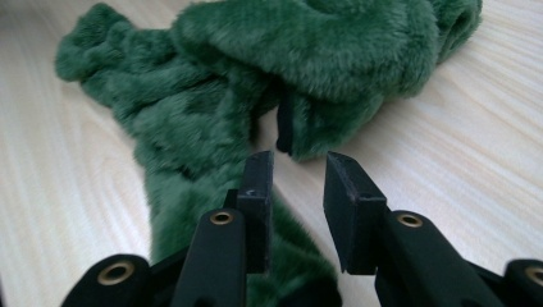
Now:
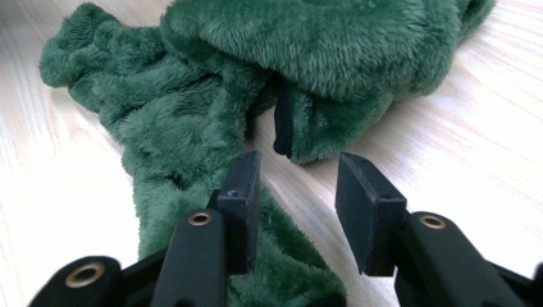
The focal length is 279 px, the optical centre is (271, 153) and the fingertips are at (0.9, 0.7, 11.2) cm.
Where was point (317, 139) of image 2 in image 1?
[315, 138]
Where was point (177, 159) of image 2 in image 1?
[187, 153]
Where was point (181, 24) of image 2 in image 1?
[192, 32]
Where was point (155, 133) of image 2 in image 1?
[168, 129]
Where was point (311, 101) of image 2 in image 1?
[309, 104]
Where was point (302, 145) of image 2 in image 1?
[302, 144]
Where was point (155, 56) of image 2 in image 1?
[165, 57]
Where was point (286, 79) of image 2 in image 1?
[286, 82]
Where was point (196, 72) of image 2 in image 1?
[204, 72]
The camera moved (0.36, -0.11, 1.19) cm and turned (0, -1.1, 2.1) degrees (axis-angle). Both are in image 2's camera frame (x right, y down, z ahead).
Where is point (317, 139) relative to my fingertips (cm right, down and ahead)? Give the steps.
Same point in image 1: (315, 138)
Lens distortion: small
Corrected for the turn = (315, 138) rotated by (0, 1.1, -2.1) degrees = (320, 136)
Parallax in x = 320 − 317 = 3 px, too small to triangulate
Estimated depth ≈ 12.7 cm
Right of the camera = (x − centre x) × depth ÷ focal length = (317 − 271) × 12.7 ÷ 279 = 2.1 cm
Down from the camera = (y − centre y) × depth ÷ focal length = (139 − 153) × 12.7 ÷ 279 = -0.6 cm
From the fingertips = (right, down, depth) − fingertips = (2.1, -0.6, 12.7) − (0.9, 0.7, 11.2) = (1.2, -1.3, 1.5) cm
Between the fingers? no
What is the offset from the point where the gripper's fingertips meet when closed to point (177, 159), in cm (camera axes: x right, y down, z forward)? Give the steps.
Same point in image 1: (187, 153)
Lens distortion: small
Corrected for the turn = (187, 153) rotated by (0, 1.1, -2.1) degrees = (193, 156)
Parallax in x = 193 − 177 = 16 px
Pixels from centre = 193 − 271 = -78 px
Depth = (focal length × move right − pixels from centre × move ahead) ÷ parallax = (279 × 0.36 − (-78) × 1.19) ÷ 16 = (100.44 − (-92.82)) ÷ 16 = 193.26 ÷ 16 = 12.1 cm
Right of the camera = (x − centre x) × depth ÷ focal length = (177 − 271) × 12.1 ÷ 279 = -4.1 cm
Down from the camera = (y − centre y) × depth ÷ focal length = (159 − 153) × 12.1 ÷ 279 = 0.3 cm
From the fingertips = (right, down, depth) − fingertips = (-4.1, 0.3, 12.1) − (0.9, 0.7, 11.2) = (-5.0, -0.4, 0.9) cm
Between the fingers? maybe
